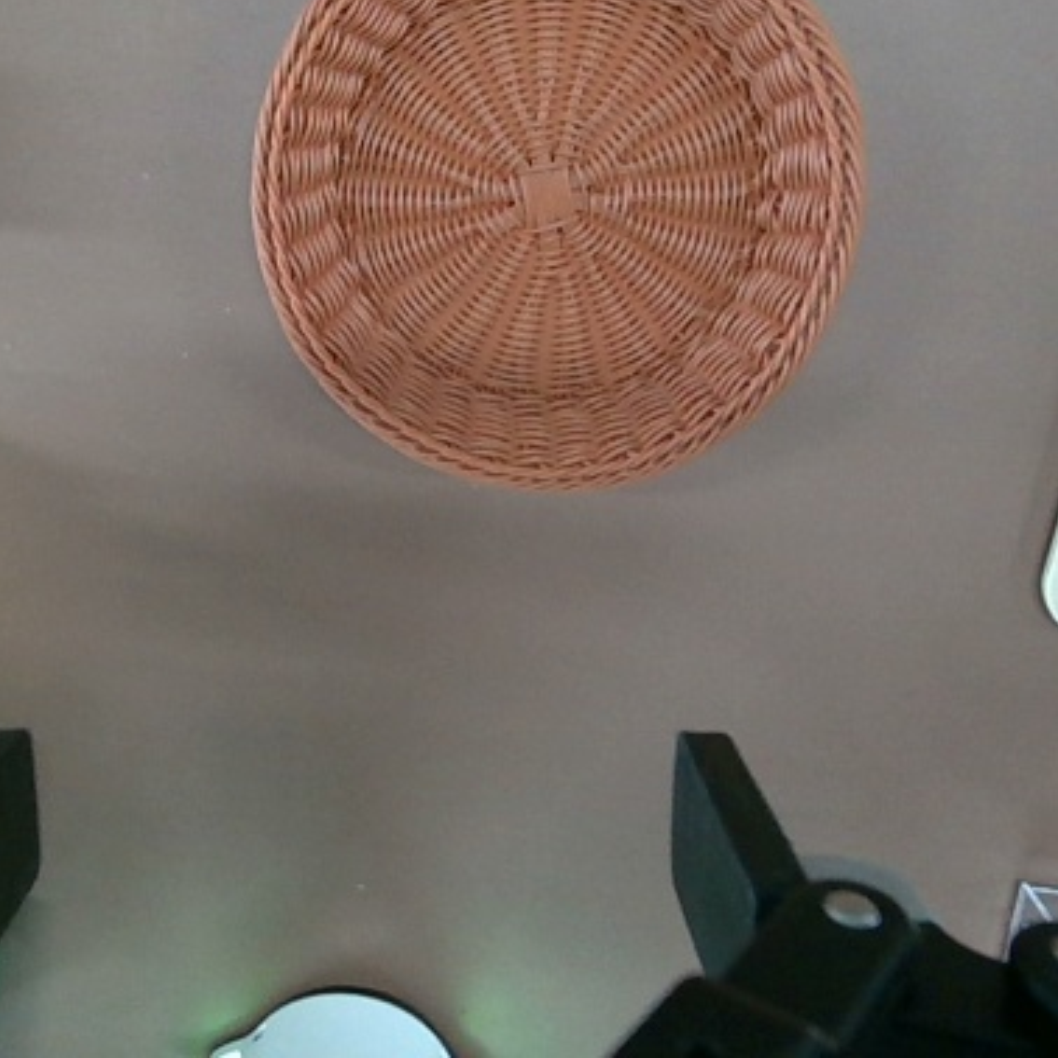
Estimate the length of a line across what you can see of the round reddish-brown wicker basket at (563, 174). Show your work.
Real span ≈ 28.6 cm
Edge pixels: (256, 180), (860, 180)
Apparent span = 860 − 256 = 604 px
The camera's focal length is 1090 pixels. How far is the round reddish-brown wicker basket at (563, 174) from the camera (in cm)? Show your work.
Distance = focal length × real span ÷ apparent span = 1090 × 28.6 ÷ 604 = 51.6 cm
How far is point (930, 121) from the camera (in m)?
0.550
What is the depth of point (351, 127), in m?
0.556
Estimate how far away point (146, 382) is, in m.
0.615
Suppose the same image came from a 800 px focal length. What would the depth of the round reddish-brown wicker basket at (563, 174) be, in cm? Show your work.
Distance = focal length × real span ÷ apparent span = 800 × 28.6 ÷ 604 = 37.9 cm
